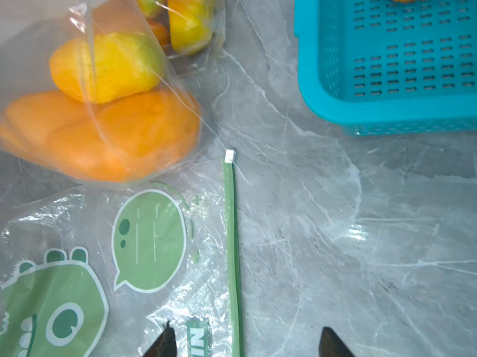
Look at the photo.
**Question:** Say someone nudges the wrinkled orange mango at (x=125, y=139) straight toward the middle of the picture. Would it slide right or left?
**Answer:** right

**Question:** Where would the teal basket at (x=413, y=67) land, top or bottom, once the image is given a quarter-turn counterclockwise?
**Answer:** top

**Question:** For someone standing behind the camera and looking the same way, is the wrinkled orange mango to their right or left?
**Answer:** left

